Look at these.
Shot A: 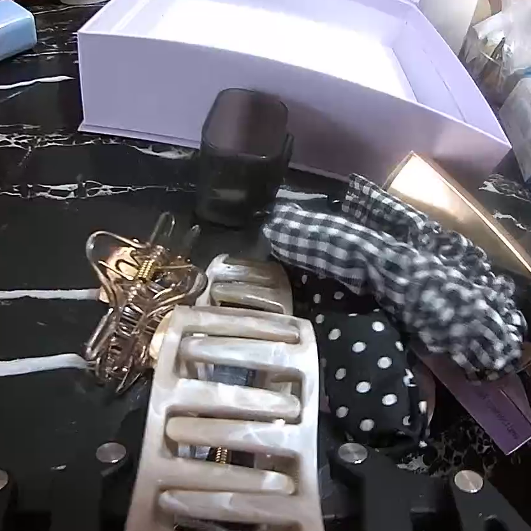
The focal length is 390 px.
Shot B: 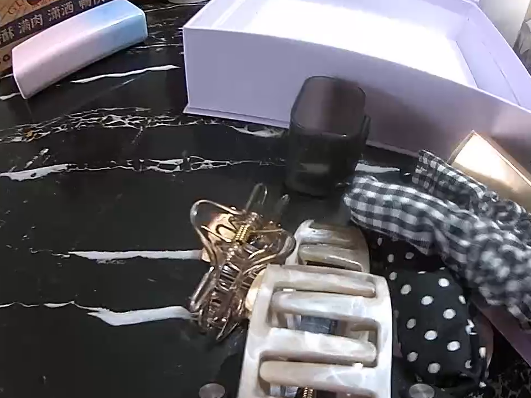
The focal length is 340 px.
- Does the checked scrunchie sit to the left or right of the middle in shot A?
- right
